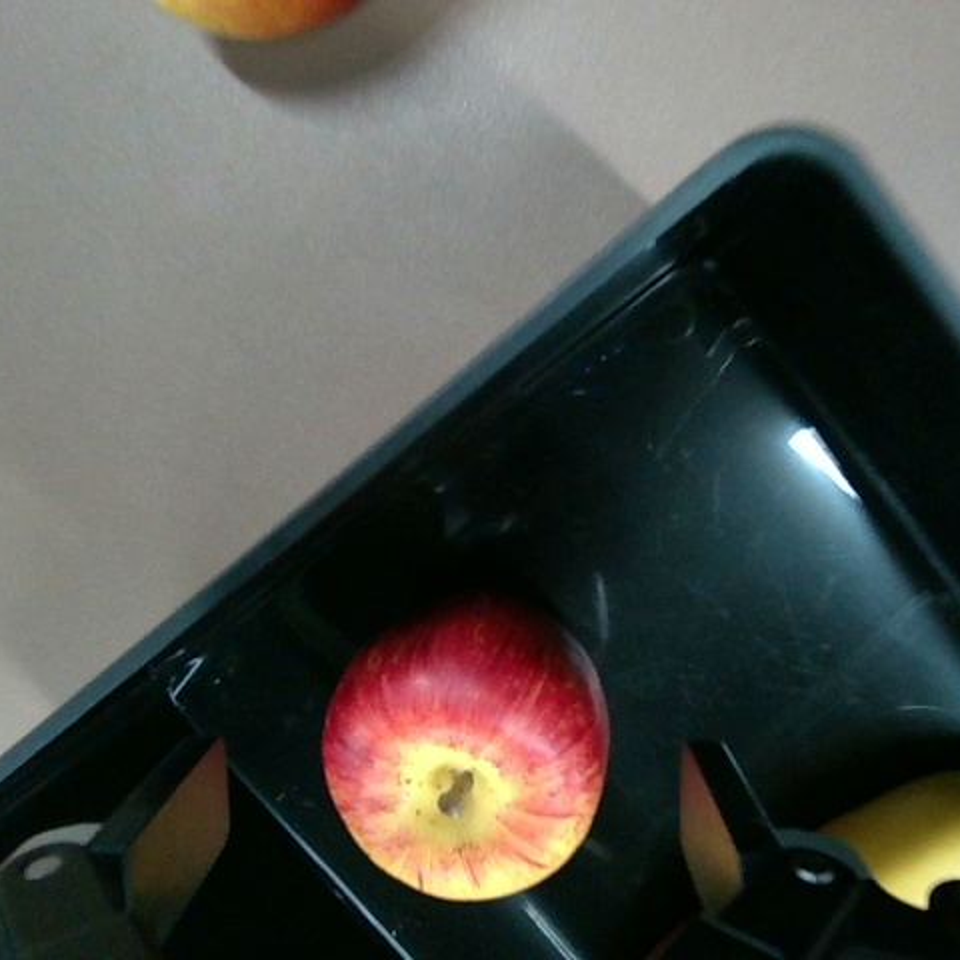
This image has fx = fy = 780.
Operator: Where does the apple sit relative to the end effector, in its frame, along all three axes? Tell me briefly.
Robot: Estimate: 0.2 cm to the right, 0.2 cm up and 1.2 cm forward.
